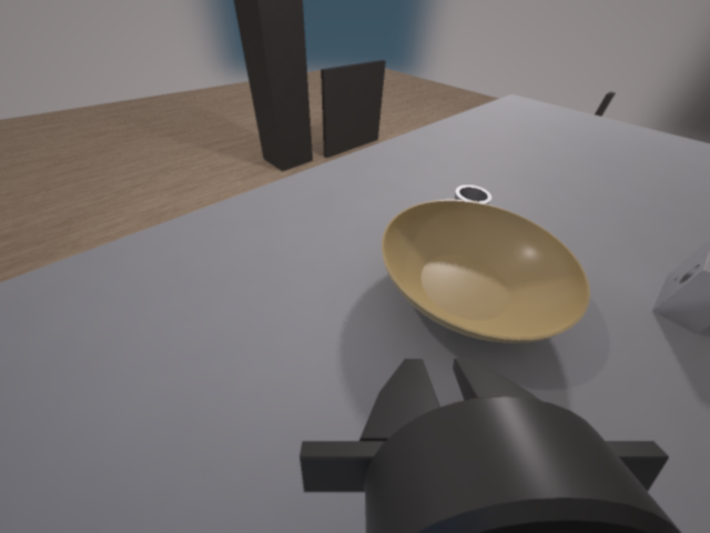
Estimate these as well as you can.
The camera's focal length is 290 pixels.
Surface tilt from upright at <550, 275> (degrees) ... 46
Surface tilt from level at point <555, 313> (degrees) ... 46
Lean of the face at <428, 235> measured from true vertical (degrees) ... 53
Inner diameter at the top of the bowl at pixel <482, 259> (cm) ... 15.3
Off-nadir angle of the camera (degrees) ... 45
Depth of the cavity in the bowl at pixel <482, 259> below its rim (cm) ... 3.7
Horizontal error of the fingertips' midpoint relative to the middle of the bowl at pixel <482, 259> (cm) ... 12.1
